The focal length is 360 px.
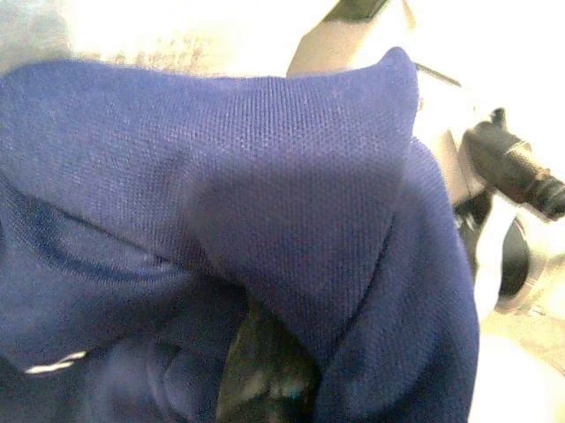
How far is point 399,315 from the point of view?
62 mm

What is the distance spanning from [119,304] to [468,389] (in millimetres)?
73

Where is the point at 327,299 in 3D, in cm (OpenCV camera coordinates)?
(0.7, 1.4, 6.0)

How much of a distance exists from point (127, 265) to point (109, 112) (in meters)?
0.032

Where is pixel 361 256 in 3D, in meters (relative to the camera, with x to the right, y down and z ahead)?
(0.013, 0.007, 0.060)

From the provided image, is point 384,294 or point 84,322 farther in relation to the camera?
point 84,322

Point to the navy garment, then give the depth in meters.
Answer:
(265, 195), 0.059 meters

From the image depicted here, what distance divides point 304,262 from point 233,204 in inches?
0.60

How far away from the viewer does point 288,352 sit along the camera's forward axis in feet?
0.208

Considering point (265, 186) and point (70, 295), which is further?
point (70, 295)

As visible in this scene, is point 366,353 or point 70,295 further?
point 70,295

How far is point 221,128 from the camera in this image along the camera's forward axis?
0.063 m

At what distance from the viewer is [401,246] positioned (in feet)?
0.205

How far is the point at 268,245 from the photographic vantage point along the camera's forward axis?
0.198 feet

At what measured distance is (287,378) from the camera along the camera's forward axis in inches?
2.44

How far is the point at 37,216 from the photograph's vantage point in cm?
7.9

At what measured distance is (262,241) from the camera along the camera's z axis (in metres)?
0.061
